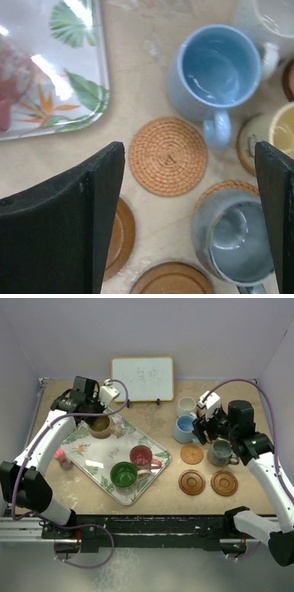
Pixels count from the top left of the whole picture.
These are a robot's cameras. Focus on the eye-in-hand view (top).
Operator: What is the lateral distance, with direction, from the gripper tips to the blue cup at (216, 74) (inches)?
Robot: Something like 1.3 inches to the right.
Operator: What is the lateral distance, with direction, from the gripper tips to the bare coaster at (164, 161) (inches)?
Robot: Something like 1.3 inches to the left.
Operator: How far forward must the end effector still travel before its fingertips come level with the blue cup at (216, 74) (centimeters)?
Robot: Approx. 21.1 centimeters.
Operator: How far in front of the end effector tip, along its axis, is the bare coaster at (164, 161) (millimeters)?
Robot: It's 110 millimeters.
